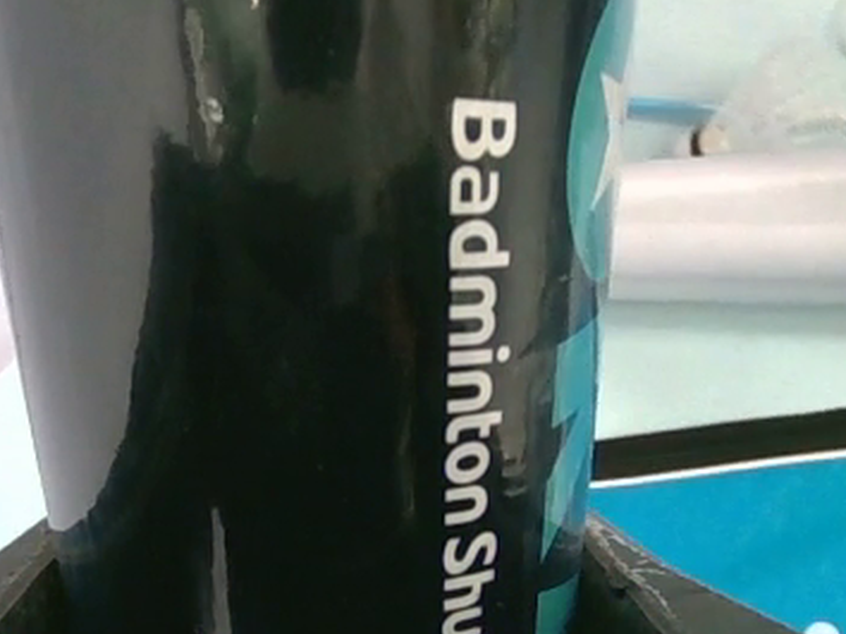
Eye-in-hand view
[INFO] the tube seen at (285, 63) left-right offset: left 0.1 in
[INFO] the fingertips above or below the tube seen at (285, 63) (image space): below
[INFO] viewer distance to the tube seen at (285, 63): 2.8 in
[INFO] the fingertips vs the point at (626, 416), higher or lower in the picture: lower
